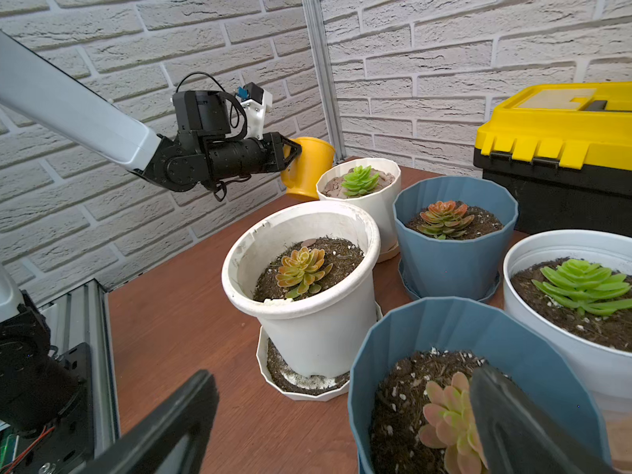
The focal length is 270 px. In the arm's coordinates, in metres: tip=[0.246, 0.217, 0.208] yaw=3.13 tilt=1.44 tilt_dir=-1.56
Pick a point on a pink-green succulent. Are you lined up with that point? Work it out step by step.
Pink-green succulent: at (446, 414)
Spot straight below the gripper: below the picture
Error right in the picture ≈ 0.045 m
Error up in the picture ≈ 0.030 m
Picture right, in the arm's axes = (cos(yaw), sin(yaw)) = (cos(3.13), sin(3.13)) = (-1.000, 0.012)
Picture up, in the arm's axes = (-sin(yaw), cos(yaw)) = (-0.012, -1.000)
Move = error right · picture right + error up · picture up = 0.045 · (-1.000, 0.012) + 0.030 · (-0.012, -1.000) = (-0.045, -0.029) m
Target = tip + move = (0.246, 0.217) + (-0.045, -0.029) = (0.201, 0.188) m
Length of the move = √((-0.045)² + (-0.029)²) = 0.054 m
Lined up (within 0.02 m)? 0.054 ≥ 0.02, so no
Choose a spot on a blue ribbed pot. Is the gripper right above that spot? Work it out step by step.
Blue ribbed pot: at (452, 324)
Spot straight below the gripper: below the picture
Error right in the picture ≈ 0.068 m
Error up in the picture ≈ 0.093 m
Picture right, in the arm's axes = (cos(yaw), sin(yaw)) = (cos(3.13), sin(3.13)) = (-1.000, 0.012)
Picture up, in the arm's axes = (-sin(yaw), cos(yaw)) = (-0.012, -1.000)
Move = error right · picture right + error up · picture up = 0.068 · (-1.000, 0.012) + 0.093 · (-0.012, -1.000) = (-0.069, -0.092) m
Target = tip + move = (0.246, 0.217) + (-0.069, -0.092) = (0.177, 0.125) m
Length of the move = √((-0.069)² + (-0.092)²) = 0.115 m
Lined up (within 0.02 m)? 0.115 ≥ 0.02, so no
